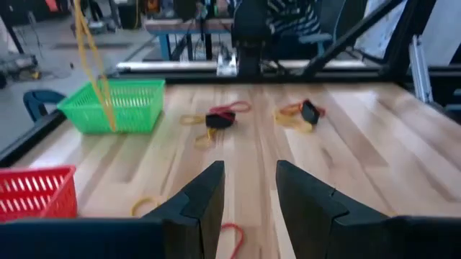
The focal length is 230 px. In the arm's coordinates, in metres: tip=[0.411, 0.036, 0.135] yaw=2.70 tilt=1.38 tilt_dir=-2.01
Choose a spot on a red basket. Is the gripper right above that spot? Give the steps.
Red basket: pixel (37, 190)
Going straight down, the gripper lands: below the image
Offset right in the image ≈ -0.225 m
Offset up in the image ≈ 0.100 m
Image right, in the arm's axes = (cos(yaw), sin(yaw)) = (cos(2.70), sin(2.70)) = (-0.904, 0.427)
Image up, in the arm's axes = (-sin(yaw), cos(yaw)) = (-0.427, -0.904)
Move = offset right × image right + offset up × image up = -0.225 × (-0.904, 0.427) + 0.100 × (-0.427, -0.904) = (0.161, -0.186) m
Goal = tip + move = (0.411, 0.036) + (0.161, -0.186) = (0.572, -0.150) m
Distance to move = √(0.161² + (-0.186)²) = 0.246 m
Lined up (within 0.02 m)? 0.246 ≥ 0.02, so no
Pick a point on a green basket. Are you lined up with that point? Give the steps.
Green basket: pixel (137, 96)
Going straight down, the gripper lands: below the image
Offset right in the image ≈ -0.202 m
Offset up in the image ≈ 0.353 m
Image right, in the arm's axes = (cos(yaw), sin(yaw)) = (cos(2.70), sin(2.70)) = (-0.904, 0.427)
Image up, in the arm's axes = (-sin(yaw), cos(yaw)) = (-0.427, -0.904)
Move = offset right × image right + offset up × image up = -0.202 × (-0.904, 0.427) + 0.353 × (-0.427, -0.904) = (0.032, -0.405) m
Goal = tip + move = (0.411, 0.036) + (0.032, -0.405) = (0.443, -0.369) m
Distance to move = √(0.032² + (-0.405)²) = 0.406 m
Lined up (within 0.02 m)? 0.406 ≥ 0.02, so no
